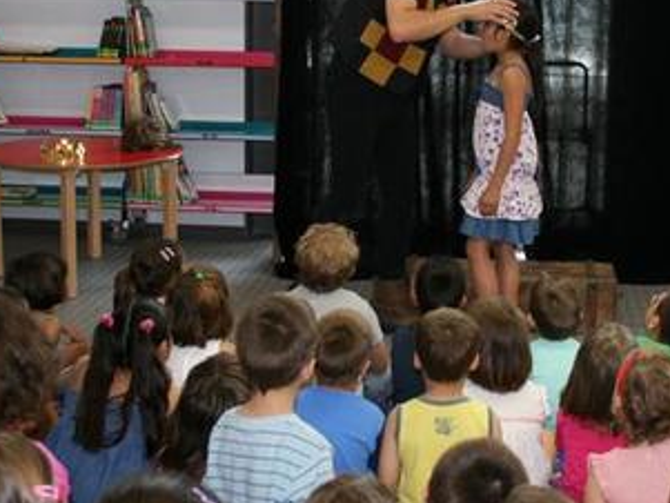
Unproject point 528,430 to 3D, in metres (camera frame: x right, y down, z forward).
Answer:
(0.44, 0.41, 3.91)

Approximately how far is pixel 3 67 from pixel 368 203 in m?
2.61

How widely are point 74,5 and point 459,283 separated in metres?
4.75

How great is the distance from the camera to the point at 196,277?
4.35 metres

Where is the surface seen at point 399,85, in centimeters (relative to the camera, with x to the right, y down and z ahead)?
(24, -62, 646)

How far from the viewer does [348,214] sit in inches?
272

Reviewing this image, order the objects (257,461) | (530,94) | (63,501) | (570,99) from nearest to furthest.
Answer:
(63,501) → (257,461) → (530,94) → (570,99)

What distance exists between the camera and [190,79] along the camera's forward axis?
30.0 feet

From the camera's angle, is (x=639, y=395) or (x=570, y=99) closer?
(x=639, y=395)

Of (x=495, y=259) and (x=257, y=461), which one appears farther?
(x=495, y=259)

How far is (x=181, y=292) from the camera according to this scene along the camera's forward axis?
4.39 metres

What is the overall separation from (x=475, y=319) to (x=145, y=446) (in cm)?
80

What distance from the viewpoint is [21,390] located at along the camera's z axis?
10.8 ft

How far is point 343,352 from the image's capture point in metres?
3.93

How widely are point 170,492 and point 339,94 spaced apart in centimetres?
450

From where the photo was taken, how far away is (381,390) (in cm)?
479

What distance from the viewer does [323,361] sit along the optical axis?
393cm

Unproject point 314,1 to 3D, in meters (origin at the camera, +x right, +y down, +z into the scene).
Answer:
(-0.09, -1.15, 7.98)

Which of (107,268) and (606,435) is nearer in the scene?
(606,435)

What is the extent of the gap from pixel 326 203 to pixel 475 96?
3.14 feet

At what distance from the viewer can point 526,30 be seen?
6097 millimetres

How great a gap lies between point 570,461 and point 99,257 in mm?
4960

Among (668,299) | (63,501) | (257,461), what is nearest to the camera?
(63,501)
